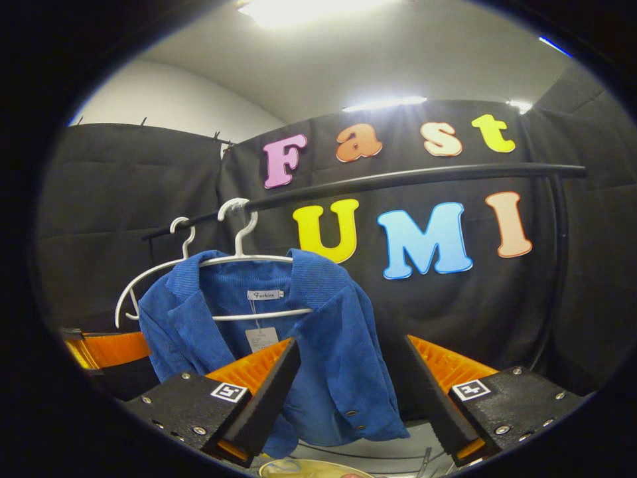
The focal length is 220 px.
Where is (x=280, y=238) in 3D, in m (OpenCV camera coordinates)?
(-0.194, -0.002, 1.064)

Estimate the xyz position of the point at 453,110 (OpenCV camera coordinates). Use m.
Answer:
(0.628, -0.742, 0.710)

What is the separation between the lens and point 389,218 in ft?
2.707

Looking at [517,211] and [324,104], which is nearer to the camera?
[517,211]

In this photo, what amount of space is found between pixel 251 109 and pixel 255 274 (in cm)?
286.8

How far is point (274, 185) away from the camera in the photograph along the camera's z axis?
1.108 meters

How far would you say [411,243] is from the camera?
0.773m

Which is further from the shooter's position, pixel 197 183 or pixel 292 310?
pixel 197 183

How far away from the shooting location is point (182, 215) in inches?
47.25

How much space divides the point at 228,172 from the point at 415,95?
8.640ft

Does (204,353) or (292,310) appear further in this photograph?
(292,310)

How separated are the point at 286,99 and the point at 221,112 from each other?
34.96 inches

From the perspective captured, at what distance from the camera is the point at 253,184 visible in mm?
1153

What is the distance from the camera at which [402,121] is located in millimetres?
821

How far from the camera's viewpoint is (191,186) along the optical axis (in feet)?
3.999

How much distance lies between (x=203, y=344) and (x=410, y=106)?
124.4 centimetres

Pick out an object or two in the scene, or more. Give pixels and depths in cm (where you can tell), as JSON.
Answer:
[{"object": "black rail", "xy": [403, 179], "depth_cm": 18.8}, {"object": "laundry hamper", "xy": [310, 469]}, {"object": "empty white hanger", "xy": [150, 279]}, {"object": "blue corduroy jacket", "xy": [330, 345], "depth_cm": 29.5}]

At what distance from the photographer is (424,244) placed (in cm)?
74.7
